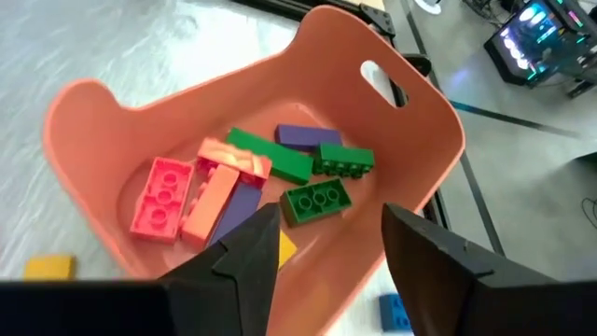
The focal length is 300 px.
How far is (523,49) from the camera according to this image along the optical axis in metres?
2.845

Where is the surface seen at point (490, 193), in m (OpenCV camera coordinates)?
(1.134, 0.147, 1.787)

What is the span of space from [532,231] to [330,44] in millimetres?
1992

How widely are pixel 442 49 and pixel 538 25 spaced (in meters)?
0.924

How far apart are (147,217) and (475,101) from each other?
2.661 meters

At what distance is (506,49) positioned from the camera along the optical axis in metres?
2.873

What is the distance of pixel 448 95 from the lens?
2.269 metres

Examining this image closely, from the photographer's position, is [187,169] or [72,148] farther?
[187,169]

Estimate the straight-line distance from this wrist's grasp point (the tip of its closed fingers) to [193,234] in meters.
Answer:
0.150

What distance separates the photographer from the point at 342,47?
1.042 ft

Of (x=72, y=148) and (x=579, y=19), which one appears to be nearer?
(x=72, y=148)

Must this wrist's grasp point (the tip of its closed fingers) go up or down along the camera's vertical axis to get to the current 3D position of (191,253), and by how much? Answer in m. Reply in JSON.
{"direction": "down", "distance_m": 0.050}

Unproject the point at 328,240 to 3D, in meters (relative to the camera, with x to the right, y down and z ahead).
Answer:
(0.030, 0.068, 0.292)

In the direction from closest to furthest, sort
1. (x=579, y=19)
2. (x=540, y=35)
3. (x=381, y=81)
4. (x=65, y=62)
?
(x=65, y=62) → (x=381, y=81) → (x=579, y=19) → (x=540, y=35)

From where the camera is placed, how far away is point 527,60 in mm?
2833

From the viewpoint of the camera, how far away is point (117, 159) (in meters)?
0.219

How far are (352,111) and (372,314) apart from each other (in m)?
0.207

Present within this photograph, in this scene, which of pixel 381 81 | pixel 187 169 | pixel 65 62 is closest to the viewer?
pixel 187 169

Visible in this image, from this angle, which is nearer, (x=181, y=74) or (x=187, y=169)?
(x=187, y=169)

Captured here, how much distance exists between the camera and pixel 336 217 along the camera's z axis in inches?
12.14

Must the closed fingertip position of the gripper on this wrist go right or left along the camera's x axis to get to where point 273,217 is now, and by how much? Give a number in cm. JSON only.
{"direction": "left", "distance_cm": 1.8}

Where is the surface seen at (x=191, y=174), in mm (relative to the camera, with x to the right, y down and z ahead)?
(-90, 5, 258)

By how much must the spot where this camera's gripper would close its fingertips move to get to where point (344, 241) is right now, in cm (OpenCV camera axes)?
(3.2, 4.7, 16.6)

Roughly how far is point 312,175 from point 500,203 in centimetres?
187.3

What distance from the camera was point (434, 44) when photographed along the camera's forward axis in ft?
8.672

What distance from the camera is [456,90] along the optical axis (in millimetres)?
2358

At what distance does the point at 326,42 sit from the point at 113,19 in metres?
0.248
